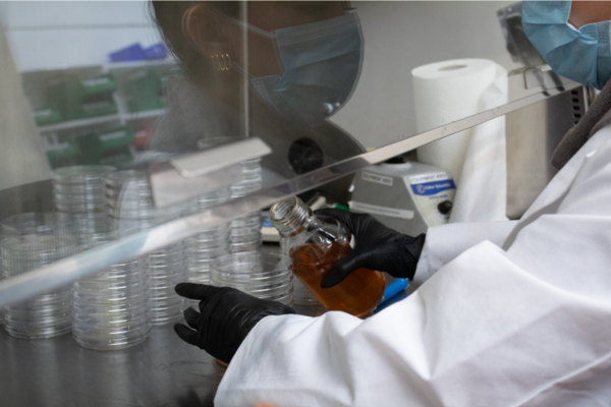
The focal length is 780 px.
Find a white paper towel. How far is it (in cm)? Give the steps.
Location: (470, 144)
Edges: (450, 61), (485, 220)
Apparent span = √((485 - 450)² + (220 - 61)²) = 163 px
Actual span ≈ 25.5 cm
Distance = focal length × actual span / apparent span = 780 × 25.5 / 163 = 122.0 cm
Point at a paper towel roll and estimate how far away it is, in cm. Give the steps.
Location: (449, 106)
Edges: (437, 165), (458, 59)
Apparent span = √((458 - 437)² + (165 - 59)²) = 108 px
Actual span ≈ 15.0 cm
Distance = focal length × actual span / apparent span = 780 × 15.0 / 108 = 108.3 cm
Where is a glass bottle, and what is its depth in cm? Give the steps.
Location: (322, 255)
Edges: (277, 204), (371, 310)
Apparent span = √((371 - 277)² + (310 - 204)²) = 142 px
Actual span ≈ 18.3 cm
Distance = focal length × actual span / apparent span = 780 × 18.3 / 142 = 100.5 cm
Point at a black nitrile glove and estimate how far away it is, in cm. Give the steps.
Location: (222, 317)
Edges: (174, 326), (294, 311)
Apparent span = √((294 - 174)² + (326 - 311)²) = 121 px
Actual span ≈ 13.7 cm
Distance = focal length × actual span / apparent span = 780 × 13.7 / 121 = 88.3 cm
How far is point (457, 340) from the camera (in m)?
0.746
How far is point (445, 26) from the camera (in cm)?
107.6
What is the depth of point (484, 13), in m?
1.154
